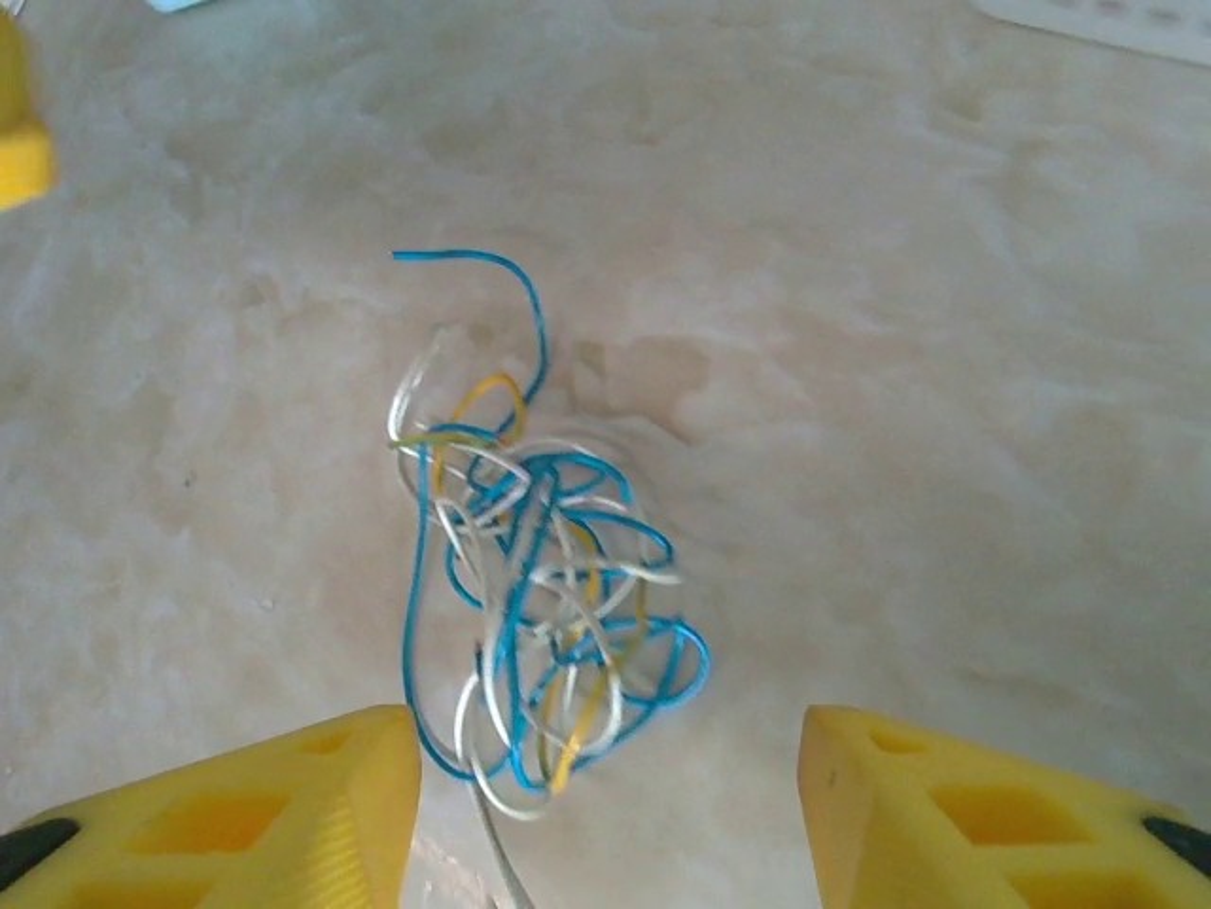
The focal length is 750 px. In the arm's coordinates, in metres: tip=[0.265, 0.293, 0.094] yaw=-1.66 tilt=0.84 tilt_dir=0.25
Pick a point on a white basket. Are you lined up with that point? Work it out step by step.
White basket: pixel (1117, 29)
Where the gripper would land if lowered vertically: (736, 729)
Error right in the picture ~ 0.099 m
Error up in the picture ~ 0.151 m
Picture right, in the arm's axes = (cos(yaw), sin(yaw)) = (cos(-1.66), sin(-1.66)) = (-0.089, -0.996)
Picture up, in the arm's axes = (-sin(yaw), cos(yaw)) = (0.996, -0.089)
Move = error right * picture right + error up * picture up = 0.099 * (-0.089, -0.996) + 0.151 * (0.996, -0.089) = (0.142, -0.112) m
Target = tip + move = (0.265, 0.293) + (0.142, -0.112) = (0.407, 0.181) m
Length of the move = sqrt(0.142**2 + (-0.112)**2) = 0.181 m
Lined up (within 0.02 m)? 0.181 >= 0.02, so no
